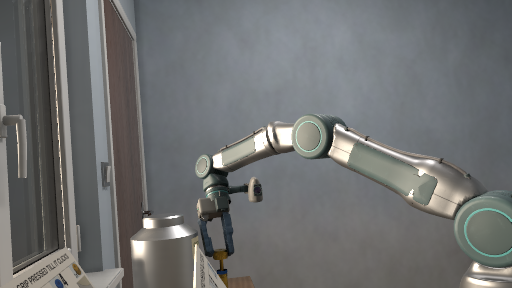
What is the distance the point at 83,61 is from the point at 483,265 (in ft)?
4.187

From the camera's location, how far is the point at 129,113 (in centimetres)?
216.4

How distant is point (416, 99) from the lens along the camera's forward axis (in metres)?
2.817

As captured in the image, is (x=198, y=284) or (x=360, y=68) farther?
(x=360, y=68)

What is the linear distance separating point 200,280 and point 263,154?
0.616 m

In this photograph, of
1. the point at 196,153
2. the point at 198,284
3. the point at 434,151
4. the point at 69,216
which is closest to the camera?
the point at 198,284

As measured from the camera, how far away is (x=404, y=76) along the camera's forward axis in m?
2.816

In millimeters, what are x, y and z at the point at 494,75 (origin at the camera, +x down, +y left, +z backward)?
(-463, -1612, -2895)

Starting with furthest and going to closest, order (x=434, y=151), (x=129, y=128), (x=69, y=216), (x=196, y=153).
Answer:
(x=434, y=151)
(x=196, y=153)
(x=129, y=128)
(x=69, y=216)

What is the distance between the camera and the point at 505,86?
290.1 cm

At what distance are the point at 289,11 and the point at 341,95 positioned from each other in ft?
2.078

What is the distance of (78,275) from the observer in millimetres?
750

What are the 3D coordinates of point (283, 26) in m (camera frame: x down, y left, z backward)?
(-0.750, -0.176, -2.734)

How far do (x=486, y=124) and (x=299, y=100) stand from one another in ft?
4.213

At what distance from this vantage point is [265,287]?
2.629 meters

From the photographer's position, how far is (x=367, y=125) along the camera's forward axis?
2766mm

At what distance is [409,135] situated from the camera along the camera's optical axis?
2.798 meters

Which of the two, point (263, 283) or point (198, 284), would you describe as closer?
point (198, 284)

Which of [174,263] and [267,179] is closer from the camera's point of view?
[174,263]

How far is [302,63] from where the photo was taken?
2736 mm

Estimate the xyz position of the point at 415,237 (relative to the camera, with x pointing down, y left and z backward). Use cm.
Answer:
(60.3, -102.9, -276.4)

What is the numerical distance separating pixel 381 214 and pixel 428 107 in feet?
2.535

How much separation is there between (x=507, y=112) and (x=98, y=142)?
2.663 meters
